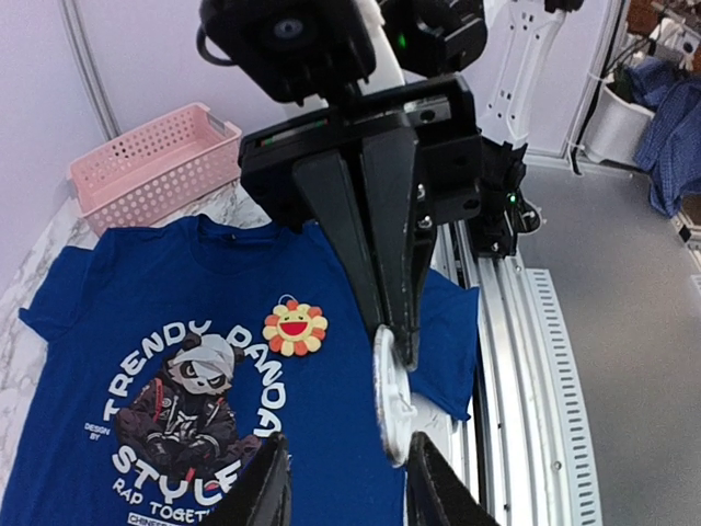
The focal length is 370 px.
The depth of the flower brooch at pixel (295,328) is 0.40 meters.
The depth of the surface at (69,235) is 0.54 meters.
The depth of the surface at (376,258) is 0.12 meters.
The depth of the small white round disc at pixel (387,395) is 0.09 meters.
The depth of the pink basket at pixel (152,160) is 0.67 meters.
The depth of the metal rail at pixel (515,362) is 0.40 meters.
